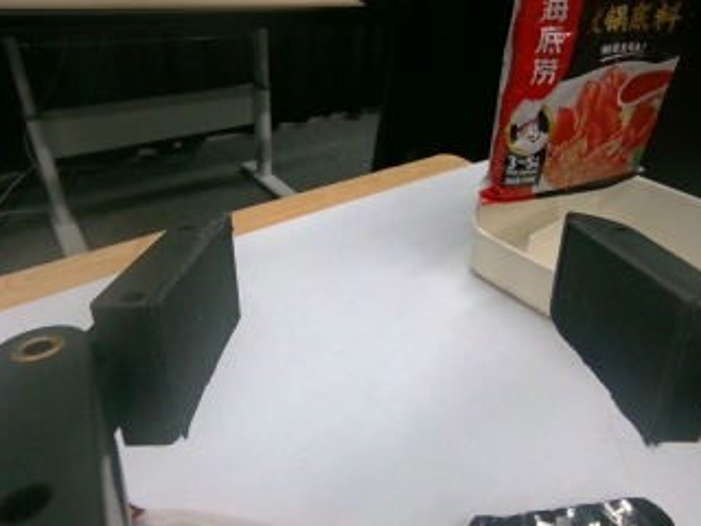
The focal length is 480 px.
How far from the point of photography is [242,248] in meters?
0.449

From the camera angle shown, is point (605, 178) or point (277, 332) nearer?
point (277, 332)

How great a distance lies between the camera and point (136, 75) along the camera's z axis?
187.5cm

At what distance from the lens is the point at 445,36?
4.342 ft

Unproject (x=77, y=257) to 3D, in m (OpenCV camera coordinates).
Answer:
(-0.246, -0.005, 0.436)

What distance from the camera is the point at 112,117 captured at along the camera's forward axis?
1.552 metres

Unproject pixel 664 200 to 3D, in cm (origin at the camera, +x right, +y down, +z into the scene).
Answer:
(27.8, -5.5, 40.7)

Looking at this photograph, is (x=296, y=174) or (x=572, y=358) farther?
(x=296, y=174)

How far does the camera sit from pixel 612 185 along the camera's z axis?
0.417 metres

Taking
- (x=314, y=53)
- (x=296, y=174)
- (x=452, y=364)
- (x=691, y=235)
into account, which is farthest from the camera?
(x=314, y=53)

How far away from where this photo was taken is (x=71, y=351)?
66 mm

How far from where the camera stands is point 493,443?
0.293m

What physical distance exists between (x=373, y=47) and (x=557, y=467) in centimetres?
261.7

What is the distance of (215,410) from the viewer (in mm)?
301

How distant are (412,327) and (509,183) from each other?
0.139 meters

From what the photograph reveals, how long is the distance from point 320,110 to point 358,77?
0.282 meters

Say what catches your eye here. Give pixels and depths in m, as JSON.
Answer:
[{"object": "tray", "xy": [671, 220], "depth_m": 0.407}, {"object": "hanging packet", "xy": [583, 99], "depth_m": 0.356}]

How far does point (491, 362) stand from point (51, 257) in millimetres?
1525
